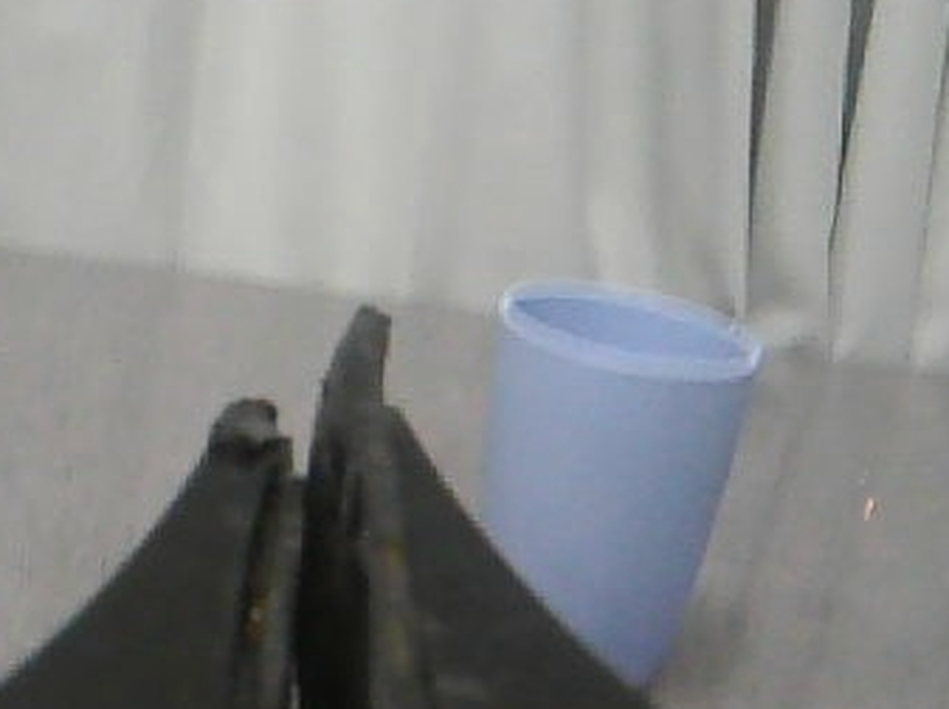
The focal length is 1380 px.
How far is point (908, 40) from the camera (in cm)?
80.4
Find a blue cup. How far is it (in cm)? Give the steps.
Pixel: (620, 389)
Edges: (488, 444), (716, 508)
Apparent size = √((716 − 488)² + (508 − 444)²) = 237 px
True size ≈ 6.8 cm
Depth = focal length × true size / apparent size = 1380 × 6.8 / 237 = 39.6 cm
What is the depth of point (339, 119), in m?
0.804
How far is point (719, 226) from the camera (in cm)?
81.4
